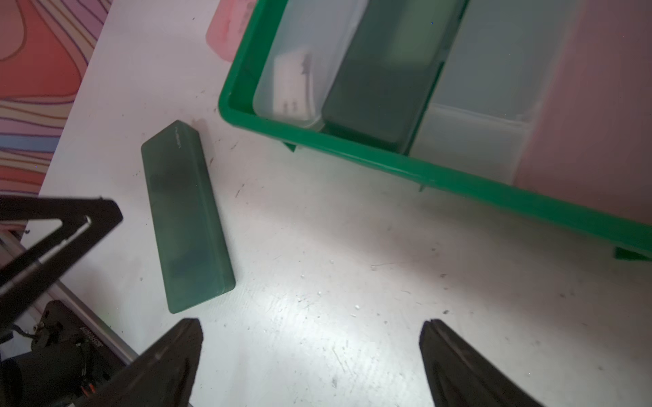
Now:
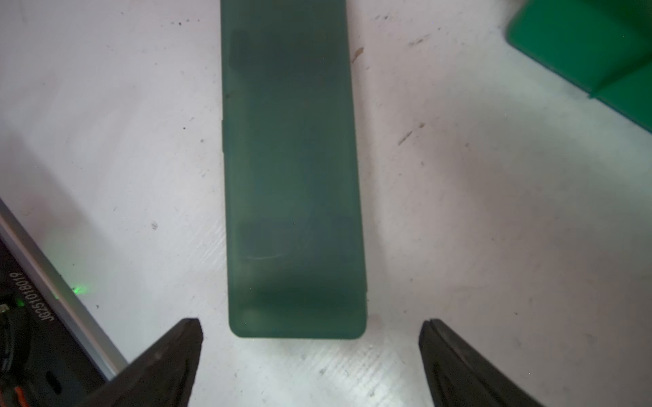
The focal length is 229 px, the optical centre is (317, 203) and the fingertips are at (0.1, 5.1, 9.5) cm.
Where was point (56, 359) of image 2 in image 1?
[107, 365]
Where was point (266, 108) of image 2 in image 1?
[170, 204]
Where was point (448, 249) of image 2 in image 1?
[266, 241]
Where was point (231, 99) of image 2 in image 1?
[154, 206]
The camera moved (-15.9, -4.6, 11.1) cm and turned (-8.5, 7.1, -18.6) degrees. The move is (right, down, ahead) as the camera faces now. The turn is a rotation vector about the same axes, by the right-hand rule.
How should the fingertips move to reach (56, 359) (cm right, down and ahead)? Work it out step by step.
Match in image 1: (107, 365)
Lens distortion: small, but non-square pixels can throw off triangulation
Depth by eye ≈ 14.7 cm
Right of the camera ≈ -16.9 cm
Down from the camera ≈ 9.4 cm
Offset = (right, down, depth) - fingertips = (-16.9, 9.4, 14.7) - (0.1, 5.1, 9.5) = (-17.0, 4.3, 5.2) cm
If I closed now, would that point be between the fingertips? no
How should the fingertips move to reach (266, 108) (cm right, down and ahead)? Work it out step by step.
Match in image 1: (170, 204)
Lens distortion: small
Without the rotation = (170, 204) rotated by (8.5, -7.1, 18.6) degrees = (136, 111)
Shift in x = 136 - 266 = -130 px
Pixels from centre = 136 - 317 = -181 px
Depth = (focal length * move right - pixels from centre * move ahead) / shift = (229 * (-15.9) - (-181) * 11.1) / (-130) = (-3641.1 - (-2009.1)) / (-130) = -1632 / (-130) = 12.6 cm
Right of the camera ≈ -2.8 cm
Down from the camera ≈ -4.9 cm
Offset = (right, down, depth) - fingertips = (-2.8, -4.9, 12.6) - (0.1, 5.1, 9.5) = (-2.9, -10.0, 3.1) cm
If I closed now, would that point be between the fingertips? no
